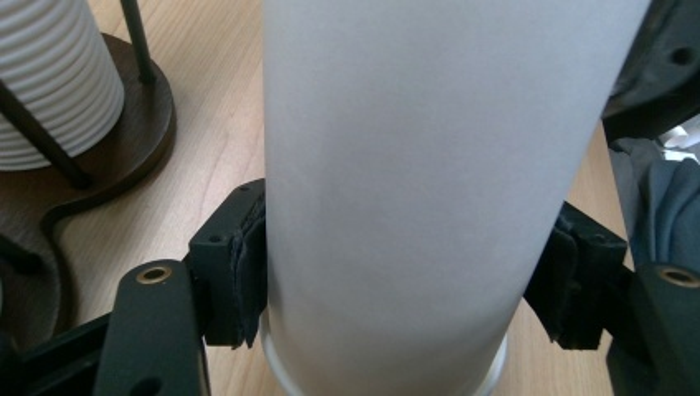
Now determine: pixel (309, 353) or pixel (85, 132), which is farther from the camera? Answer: Pixel (85, 132).
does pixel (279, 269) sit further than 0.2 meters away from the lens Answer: Nope.
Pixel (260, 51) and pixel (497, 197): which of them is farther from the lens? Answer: Pixel (260, 51).
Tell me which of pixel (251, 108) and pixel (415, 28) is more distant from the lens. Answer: Pixel (251, 108).
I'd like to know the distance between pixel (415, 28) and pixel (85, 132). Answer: About 0.166 meters.
